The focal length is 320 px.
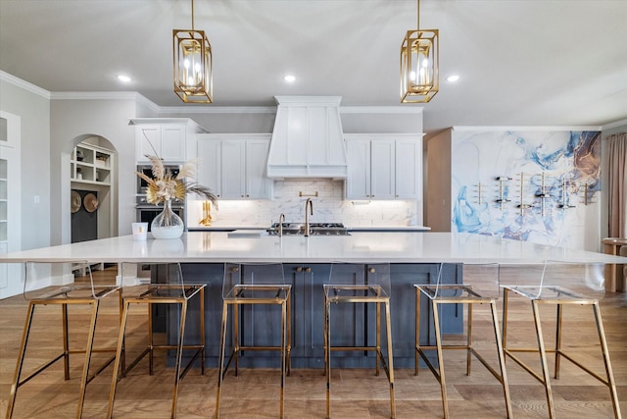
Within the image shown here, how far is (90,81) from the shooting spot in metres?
4.25

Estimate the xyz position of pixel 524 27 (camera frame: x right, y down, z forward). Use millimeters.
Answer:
(1964, -1686, 2951)

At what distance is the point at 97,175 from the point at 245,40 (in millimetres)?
4676

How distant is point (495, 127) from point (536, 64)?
3.06m

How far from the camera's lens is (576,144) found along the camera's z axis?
21.3 ft

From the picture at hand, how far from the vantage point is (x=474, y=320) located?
3330mm

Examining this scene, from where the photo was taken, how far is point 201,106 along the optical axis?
17.3ft

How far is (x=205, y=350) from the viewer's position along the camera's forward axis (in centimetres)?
230

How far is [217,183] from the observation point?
16.8 feet

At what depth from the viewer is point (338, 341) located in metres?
2.29

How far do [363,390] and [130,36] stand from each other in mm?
3736

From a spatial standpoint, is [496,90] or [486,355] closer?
[486,355]

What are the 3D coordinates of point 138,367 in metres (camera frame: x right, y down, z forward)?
(-1.29, 1.17, 2.35)

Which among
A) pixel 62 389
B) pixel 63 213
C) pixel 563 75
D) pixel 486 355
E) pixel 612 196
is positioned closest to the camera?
pixel 62 389

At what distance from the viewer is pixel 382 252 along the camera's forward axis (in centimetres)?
201

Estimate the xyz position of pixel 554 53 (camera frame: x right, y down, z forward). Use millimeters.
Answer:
(2614, -1686, 3434)

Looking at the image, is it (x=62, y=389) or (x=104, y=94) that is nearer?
(x=62, y=389)

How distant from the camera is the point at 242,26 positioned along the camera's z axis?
9.72 ft

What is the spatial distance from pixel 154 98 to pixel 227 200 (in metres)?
1.92

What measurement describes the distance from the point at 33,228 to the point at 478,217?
25.2 feet

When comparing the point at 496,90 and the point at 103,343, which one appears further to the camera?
the point at 496,90

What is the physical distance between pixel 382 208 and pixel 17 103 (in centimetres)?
549

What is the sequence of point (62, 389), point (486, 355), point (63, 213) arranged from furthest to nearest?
point (63, 213) > point (486, 355) > point (62, 389)
